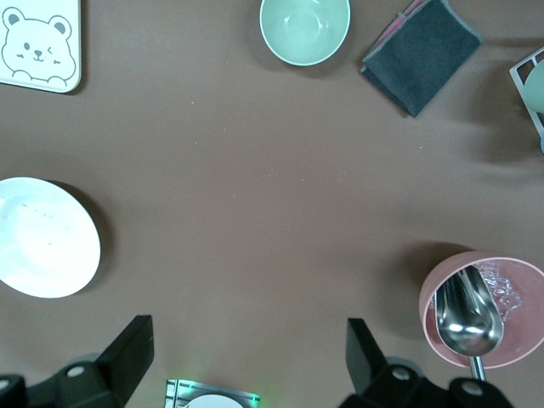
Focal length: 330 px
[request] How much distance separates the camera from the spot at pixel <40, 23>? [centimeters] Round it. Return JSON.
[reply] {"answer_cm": 50}
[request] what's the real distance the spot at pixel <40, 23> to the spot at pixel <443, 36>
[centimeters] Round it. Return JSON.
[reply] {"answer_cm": 60}
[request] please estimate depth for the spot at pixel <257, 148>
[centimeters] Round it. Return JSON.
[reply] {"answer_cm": 54}
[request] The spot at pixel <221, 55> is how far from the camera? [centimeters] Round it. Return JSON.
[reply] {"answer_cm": 50}
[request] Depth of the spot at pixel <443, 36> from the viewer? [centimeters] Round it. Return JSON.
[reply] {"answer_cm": 47}
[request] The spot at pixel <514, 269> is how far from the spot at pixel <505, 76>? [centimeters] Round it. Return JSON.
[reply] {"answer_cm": 30}
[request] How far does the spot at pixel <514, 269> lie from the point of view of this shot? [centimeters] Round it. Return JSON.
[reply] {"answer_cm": 53}
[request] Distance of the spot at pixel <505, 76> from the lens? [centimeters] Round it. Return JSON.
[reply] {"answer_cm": 49}
